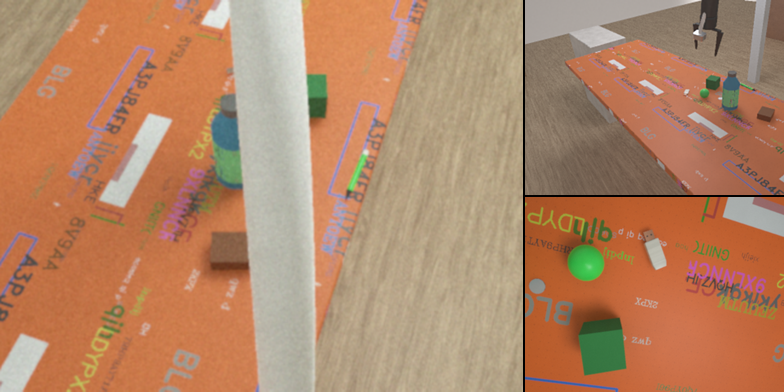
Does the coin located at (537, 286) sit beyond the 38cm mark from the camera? No
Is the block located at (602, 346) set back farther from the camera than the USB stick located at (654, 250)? No
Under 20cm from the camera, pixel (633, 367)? No
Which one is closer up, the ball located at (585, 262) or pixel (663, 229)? ball located at (585, 262)
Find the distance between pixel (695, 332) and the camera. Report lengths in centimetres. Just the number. 28.2
